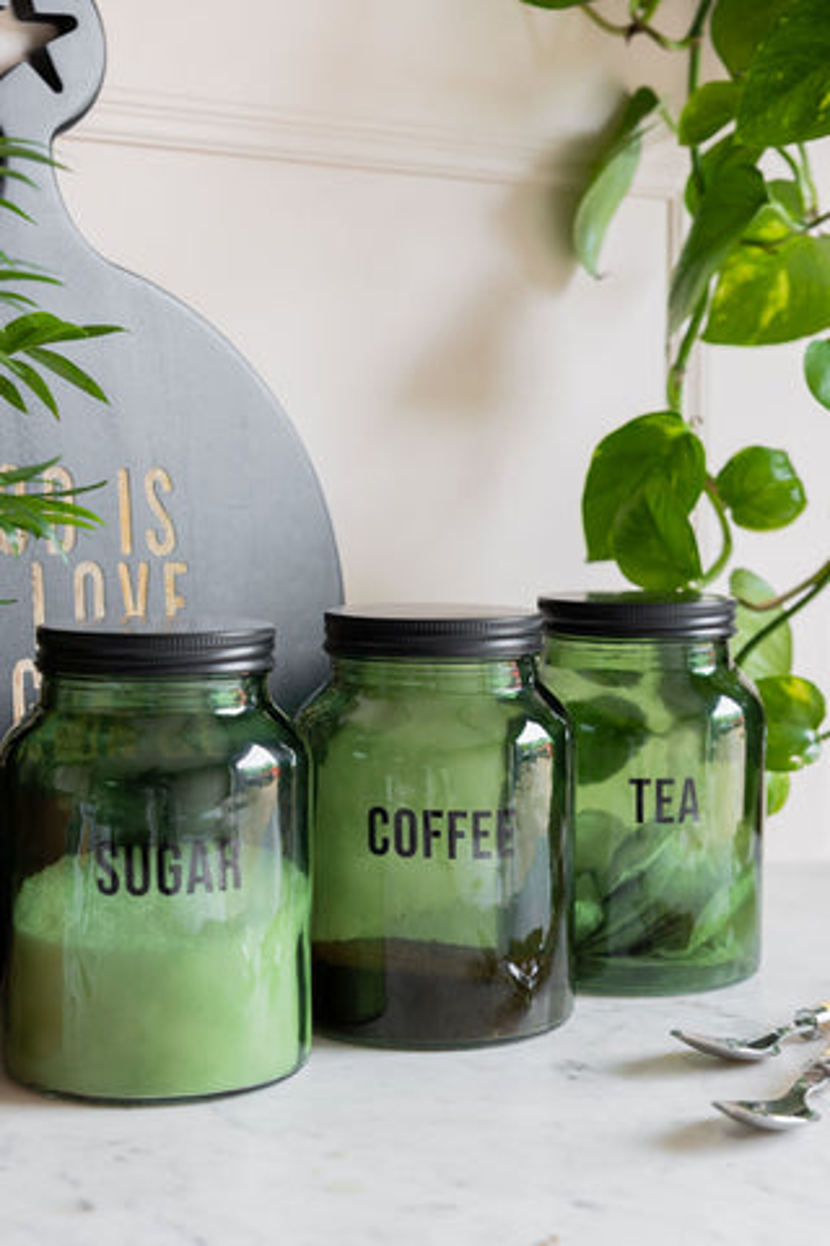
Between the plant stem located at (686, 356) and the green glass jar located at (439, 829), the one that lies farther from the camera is the plant stem.
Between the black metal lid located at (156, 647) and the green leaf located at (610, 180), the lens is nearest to the black metal lid.
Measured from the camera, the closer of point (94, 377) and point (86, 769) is point (86, 769).
